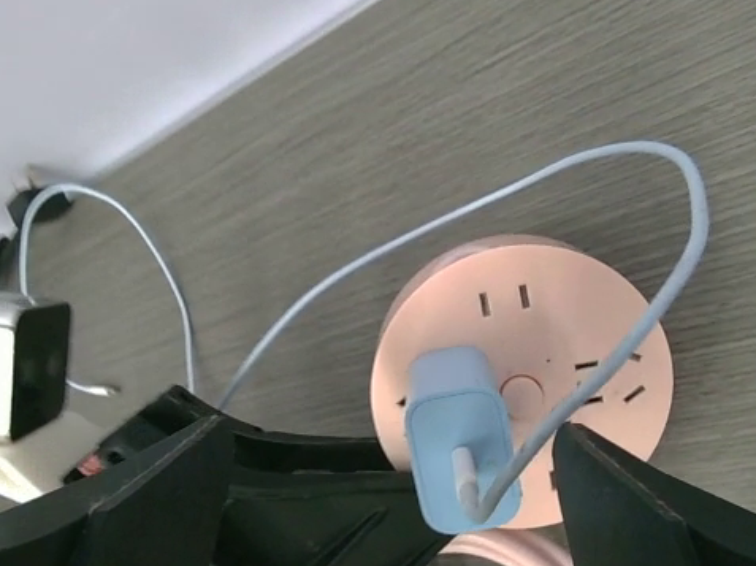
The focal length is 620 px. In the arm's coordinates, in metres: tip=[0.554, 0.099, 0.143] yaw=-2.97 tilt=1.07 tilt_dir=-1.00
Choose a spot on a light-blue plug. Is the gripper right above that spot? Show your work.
Light-blue plug: pixel (457, 414)
Where the gripper would land: (508, 426)
Offset right in the picture ~ 0.005 m (measured in the arm's xy plane; from this camera angle, the point appears left of the landing spot)
Offset up in the picture ~ 0.004 m
Picture right, in the arm's axes = (cos(yaw), sin(yaw)) = (cos(-2.97), sin(-2.97)) = (-0.985, -0.171)
Picture up, in the arm's axes = (-sin(yaw), cos(yaw)) = (0.171, -0.985)
Move = offset right * picture right + offset up * picture up = 0.005 * (-0.985, -0.171) + 0.004 * (0.171, -0.985) = (-0.004, -0.005) m
Goal = tip + move = (0.554, 0.099) + (-0.004, -0.005) = (0.550, 0.094) m
Length of the move = sqrt((-0.004)**2 + (-0.005)**2) = 0.006 m
Lined up (within 0.02 m)? 0.006 < 0.02, so yes
